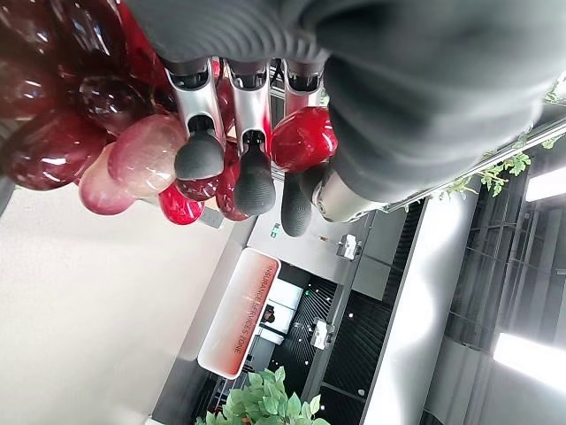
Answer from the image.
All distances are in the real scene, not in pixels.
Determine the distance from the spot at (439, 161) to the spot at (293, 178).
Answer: Straight line: 2.9 in.
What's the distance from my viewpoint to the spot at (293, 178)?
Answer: The camera is 5.1 in from the spot at (293, 178).
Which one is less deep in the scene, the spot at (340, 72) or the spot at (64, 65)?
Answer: The closer one is the spot at (340, 72).
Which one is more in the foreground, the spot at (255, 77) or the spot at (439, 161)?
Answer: The spot at (439, 161) sits closer.
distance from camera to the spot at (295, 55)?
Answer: Somewhere near 2.8 in.
